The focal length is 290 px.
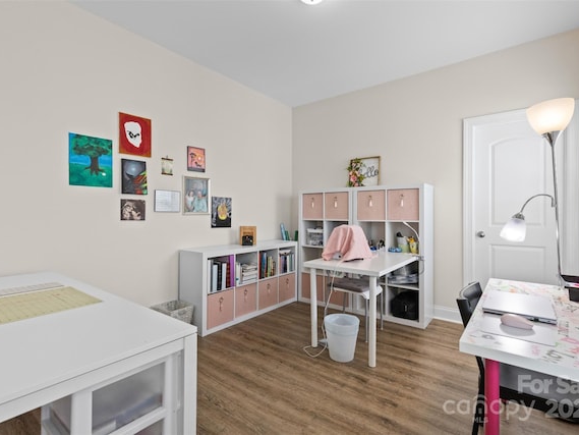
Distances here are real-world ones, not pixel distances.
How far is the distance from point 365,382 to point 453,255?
1786 millimetres

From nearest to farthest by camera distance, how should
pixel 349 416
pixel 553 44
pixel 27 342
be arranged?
pixel 27 342
pixel 349 416
pixel 553 44

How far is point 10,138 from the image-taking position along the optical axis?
203cm

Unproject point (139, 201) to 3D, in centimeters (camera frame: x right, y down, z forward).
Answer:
(-136, -15, 268)

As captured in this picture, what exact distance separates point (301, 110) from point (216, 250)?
8.17ft

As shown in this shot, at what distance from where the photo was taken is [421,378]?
2032 mm

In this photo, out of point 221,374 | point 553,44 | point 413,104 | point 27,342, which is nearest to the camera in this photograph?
point 27,342

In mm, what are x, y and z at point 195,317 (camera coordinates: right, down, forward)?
(-891, 953, 2805)

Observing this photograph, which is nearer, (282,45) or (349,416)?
(349,416)

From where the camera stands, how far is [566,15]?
2.30 metres

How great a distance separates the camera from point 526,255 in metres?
2.70

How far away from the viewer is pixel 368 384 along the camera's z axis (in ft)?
6.49

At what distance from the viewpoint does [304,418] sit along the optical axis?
1.67 meters

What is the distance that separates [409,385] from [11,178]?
120 inches

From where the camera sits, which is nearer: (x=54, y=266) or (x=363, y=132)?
(x=54, y=266)

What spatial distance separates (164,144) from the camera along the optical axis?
113 inches

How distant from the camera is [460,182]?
3.01 metres

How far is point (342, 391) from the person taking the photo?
1902 mm

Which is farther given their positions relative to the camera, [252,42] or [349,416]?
[252,42]

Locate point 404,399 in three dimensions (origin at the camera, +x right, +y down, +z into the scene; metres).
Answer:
(0.72, 1.14, 1.81)

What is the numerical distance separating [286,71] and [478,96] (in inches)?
80.4

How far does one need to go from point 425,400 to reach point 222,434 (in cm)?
123

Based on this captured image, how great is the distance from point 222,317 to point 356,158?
2466 mm
